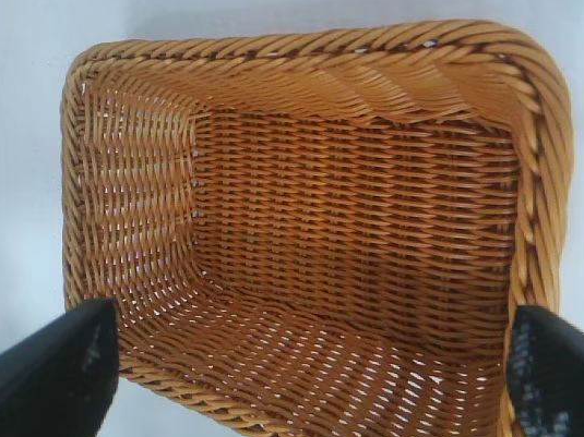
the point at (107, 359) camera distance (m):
0.12
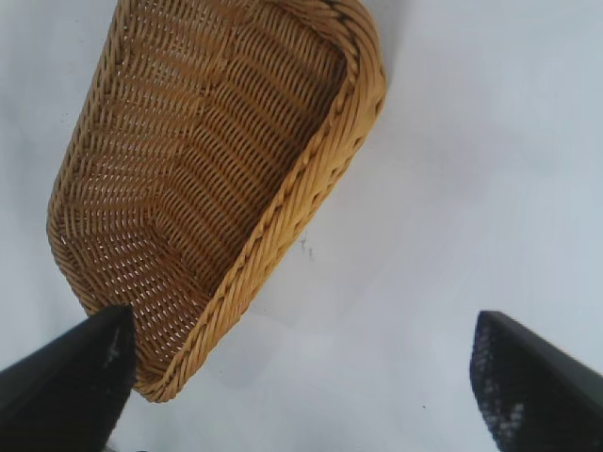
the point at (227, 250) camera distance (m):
0.36
